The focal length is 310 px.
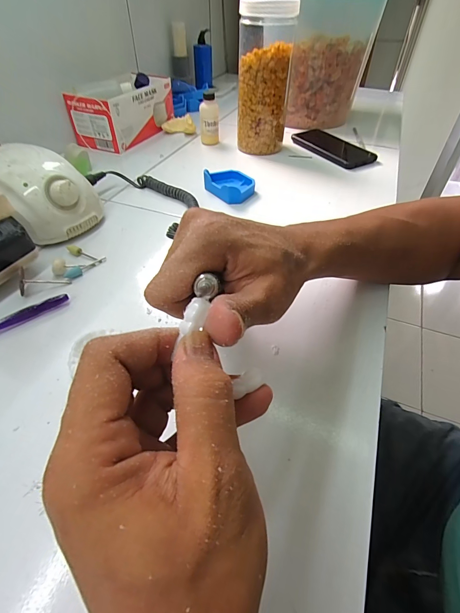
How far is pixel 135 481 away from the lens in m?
0.11

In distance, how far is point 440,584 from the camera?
310mm

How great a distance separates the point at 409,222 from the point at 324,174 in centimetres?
30.1

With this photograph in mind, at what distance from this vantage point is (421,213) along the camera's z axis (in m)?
0.30

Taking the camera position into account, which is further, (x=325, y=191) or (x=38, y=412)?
(x=325, y=191)

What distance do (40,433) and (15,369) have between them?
7.0 cm

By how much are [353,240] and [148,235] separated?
10.24 inches

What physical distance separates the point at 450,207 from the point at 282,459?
29.5cm

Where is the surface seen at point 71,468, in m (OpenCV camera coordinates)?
(-0.054, 0.055, 0.107)

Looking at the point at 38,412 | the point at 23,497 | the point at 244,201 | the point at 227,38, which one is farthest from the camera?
the point at 227,38

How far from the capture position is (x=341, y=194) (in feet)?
1.68

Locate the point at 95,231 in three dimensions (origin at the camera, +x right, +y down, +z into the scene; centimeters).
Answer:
(-17.5, -9.7, 40.7)

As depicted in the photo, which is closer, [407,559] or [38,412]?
[38,412]

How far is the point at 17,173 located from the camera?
357 millimetres

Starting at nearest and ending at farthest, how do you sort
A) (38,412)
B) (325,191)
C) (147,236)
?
(38,412), (147,236), (325,191)

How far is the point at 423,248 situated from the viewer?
0.29 m

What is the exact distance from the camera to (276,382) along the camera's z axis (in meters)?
0.25

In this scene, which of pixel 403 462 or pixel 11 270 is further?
pixel 403 462

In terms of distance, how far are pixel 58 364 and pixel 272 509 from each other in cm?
20.5

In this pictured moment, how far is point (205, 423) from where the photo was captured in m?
0.12

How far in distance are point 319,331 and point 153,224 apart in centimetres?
26.4

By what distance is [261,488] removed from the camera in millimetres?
206

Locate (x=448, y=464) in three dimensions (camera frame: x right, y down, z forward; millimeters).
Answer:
(287, 208, 411)
